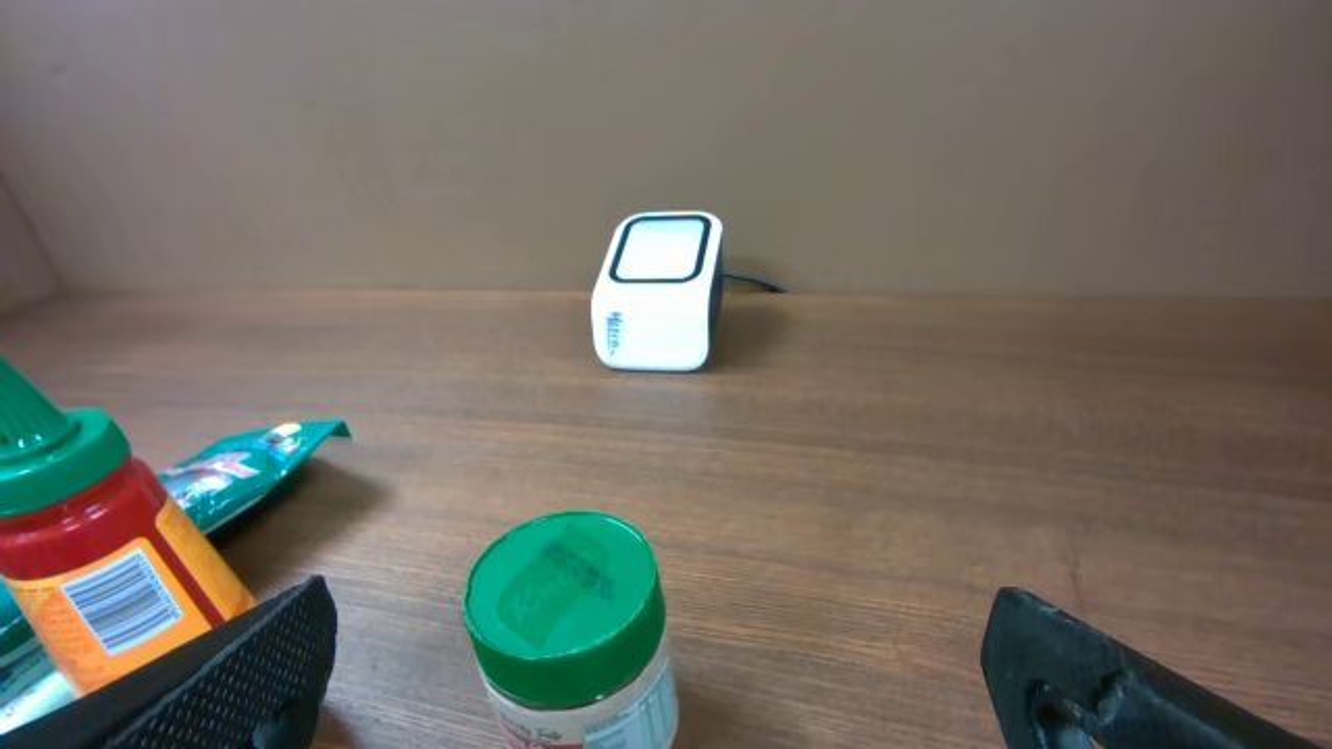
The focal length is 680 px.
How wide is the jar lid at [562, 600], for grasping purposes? approx. 2.4in
